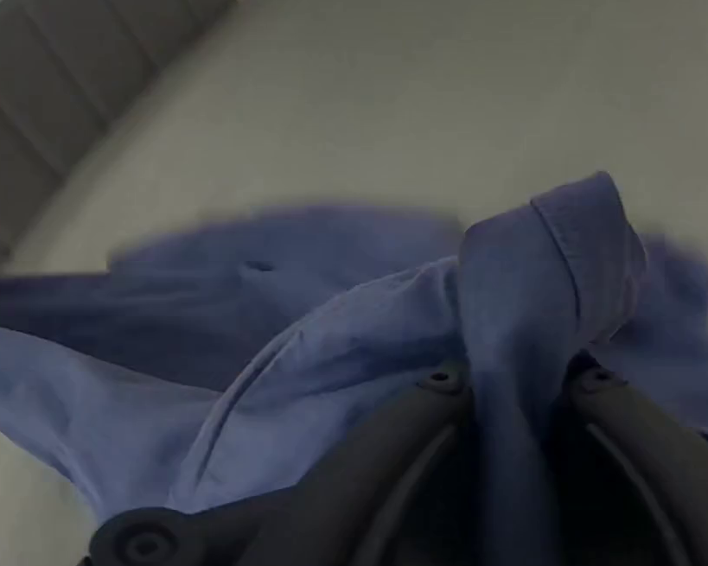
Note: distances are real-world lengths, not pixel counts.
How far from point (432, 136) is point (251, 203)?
0.18m

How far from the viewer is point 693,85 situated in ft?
0.88

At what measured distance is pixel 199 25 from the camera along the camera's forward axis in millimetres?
965

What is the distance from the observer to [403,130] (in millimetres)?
397

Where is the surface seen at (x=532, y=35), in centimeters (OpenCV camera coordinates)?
(15.8, -22.7, 38.9)

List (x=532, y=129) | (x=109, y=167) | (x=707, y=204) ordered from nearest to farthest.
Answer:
1. (x=707, y=204)
2. (x=532, y=129)
3. (x=109, y=167)

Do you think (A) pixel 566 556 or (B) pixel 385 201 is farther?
(B) pixel 385 201

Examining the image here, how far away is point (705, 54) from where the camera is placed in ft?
0.91

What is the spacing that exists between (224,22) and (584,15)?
2.451 feet

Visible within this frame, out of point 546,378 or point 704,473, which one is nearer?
point 704,473

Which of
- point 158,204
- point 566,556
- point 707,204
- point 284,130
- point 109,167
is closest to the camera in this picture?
point 566,556

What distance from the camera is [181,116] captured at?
65.9cm

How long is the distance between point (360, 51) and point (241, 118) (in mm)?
162

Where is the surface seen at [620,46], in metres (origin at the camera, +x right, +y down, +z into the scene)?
(0.214, -0.192, 0.326)

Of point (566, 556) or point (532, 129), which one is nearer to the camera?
point (566, 556)

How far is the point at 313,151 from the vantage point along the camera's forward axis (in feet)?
1.45

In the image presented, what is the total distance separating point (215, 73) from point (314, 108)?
0.30 meters

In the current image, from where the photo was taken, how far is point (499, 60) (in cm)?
38.9

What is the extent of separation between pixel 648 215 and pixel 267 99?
44.8cm

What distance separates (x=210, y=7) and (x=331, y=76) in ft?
2.39

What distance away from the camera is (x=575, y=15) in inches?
14.77

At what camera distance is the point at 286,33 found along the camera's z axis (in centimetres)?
66.3

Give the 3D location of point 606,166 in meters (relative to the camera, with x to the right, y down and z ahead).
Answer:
(0.160, -0.071, 0.277)
